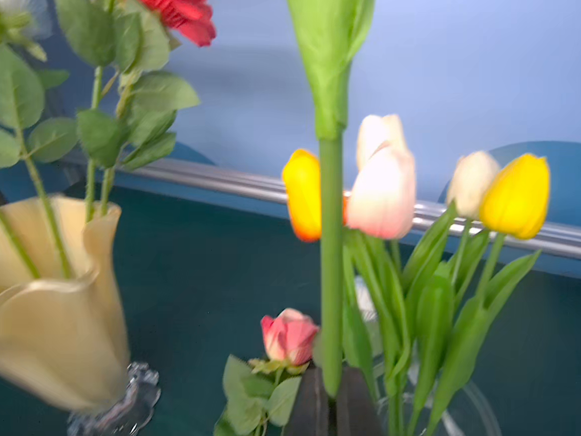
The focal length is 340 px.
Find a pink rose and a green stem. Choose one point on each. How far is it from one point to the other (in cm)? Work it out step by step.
Pink rose: pixel (289, 332), depth ≈ 40.6 cm
Green stem: pixel (329, 147), depth ≈ 7.1 cm
Gap across the image ≈ 16.0 cm
Depth gap = 40.6 - 7.1 = 33.5 cm
Straight-line distance = √(gap across the image² + depth gap²) = √(16.0² + 33.5²) = 37.1 cm
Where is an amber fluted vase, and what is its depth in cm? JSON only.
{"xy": [44, 329], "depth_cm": 24.4}
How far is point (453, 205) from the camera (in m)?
0.22
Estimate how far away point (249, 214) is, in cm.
68.6
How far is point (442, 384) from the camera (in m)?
0.20
